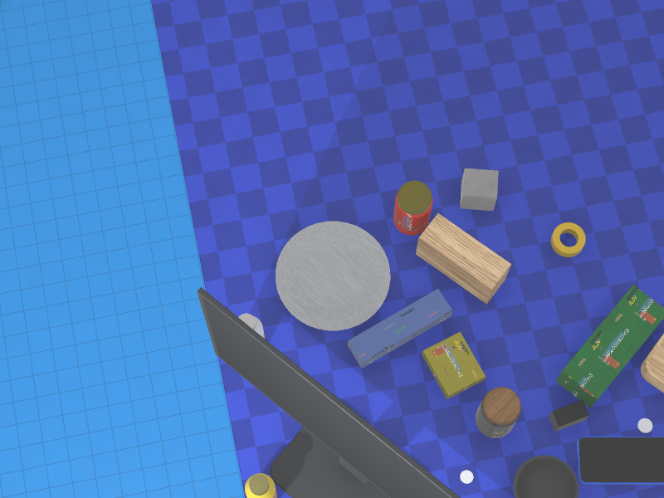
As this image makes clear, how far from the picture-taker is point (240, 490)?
315.4cm

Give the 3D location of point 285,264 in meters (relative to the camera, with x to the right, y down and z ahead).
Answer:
(-0.078, 0.026, 2.379)

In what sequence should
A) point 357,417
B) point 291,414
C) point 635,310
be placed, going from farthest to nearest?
point 635,310, point 291,414, point 357,417

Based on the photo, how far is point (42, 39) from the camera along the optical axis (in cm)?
351.7

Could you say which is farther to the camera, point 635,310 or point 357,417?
point 635,310

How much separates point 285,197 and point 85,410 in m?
1.025

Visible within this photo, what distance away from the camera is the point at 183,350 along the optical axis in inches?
128.28

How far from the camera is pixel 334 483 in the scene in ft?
7.421

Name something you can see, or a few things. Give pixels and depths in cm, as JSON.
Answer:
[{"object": "plate", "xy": [333, 275], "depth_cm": 238.1}]

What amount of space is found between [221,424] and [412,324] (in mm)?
1000

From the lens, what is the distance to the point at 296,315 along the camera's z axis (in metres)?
2.348

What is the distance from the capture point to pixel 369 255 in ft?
7.830

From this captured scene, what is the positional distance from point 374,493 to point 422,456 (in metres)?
0.099

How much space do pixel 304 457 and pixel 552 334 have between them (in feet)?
1.518

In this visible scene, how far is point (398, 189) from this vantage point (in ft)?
7.994

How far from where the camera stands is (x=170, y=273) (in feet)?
10.889

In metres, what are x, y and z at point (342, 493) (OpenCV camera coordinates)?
(0.017, 0.391, 2.257)

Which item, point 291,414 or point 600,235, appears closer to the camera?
point 291,414
